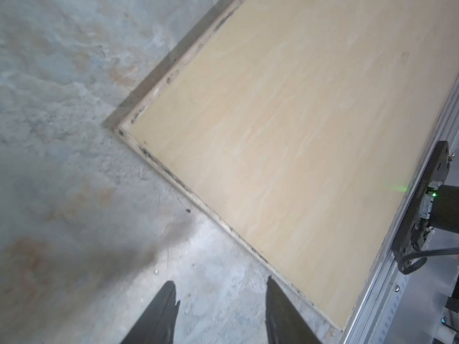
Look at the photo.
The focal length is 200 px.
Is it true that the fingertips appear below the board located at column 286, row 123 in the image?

yes

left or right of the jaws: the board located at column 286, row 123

right

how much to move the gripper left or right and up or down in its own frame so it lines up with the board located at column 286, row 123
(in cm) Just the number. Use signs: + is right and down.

[4.3, -5.3]

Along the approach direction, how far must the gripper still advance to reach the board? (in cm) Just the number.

7.5

